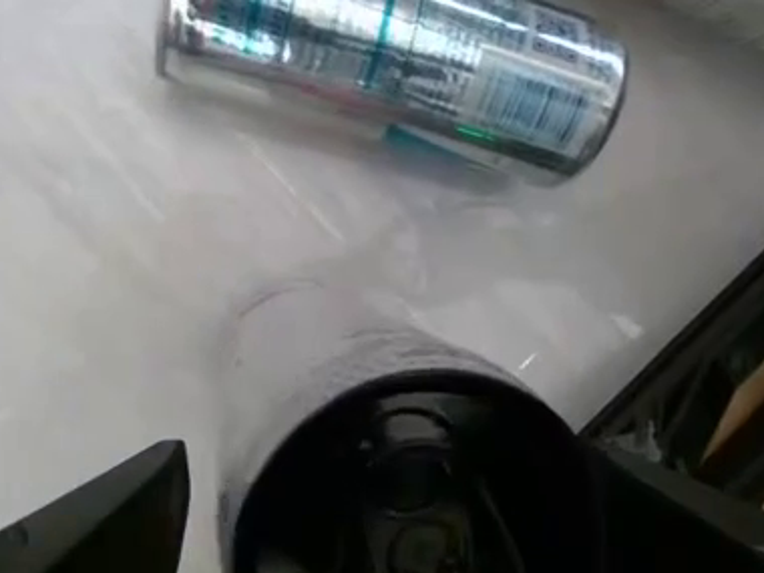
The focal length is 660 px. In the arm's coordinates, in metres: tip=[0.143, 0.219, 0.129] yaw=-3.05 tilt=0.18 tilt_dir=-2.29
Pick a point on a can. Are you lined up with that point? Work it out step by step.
Can: pixel (483, 79)
Spot straight below the gripper: (310, 327)
Error right in the picture: about 0.044 m
Error up in the picture: about 0.078 m
Picture right, in the arm's axes = (cos(yaw), sin(yaw)) = (cos(-3.05), sin(-3.05)) = (-0.996, -0.091)
Picture up, in the arm's axes = (-sin(yaw), cos(yaw)) = (0.091, -0.996)
Move = error right * picture right + error up * picture up = 0.044 * (-0.996, -0.091) + 0.078 * (0.091, -0.996) = (-0.037, -0.082) m
Target = tip + move = (0.143, 0.219) + (-0.037, -0.082) = (0.106, 0.137) m
Distance to move = sqrt((-0.037)^2 + (-0.082)^2) = 0.090 m
Lined up (within 0.02 m)? 0.090 >= 0.02, so no
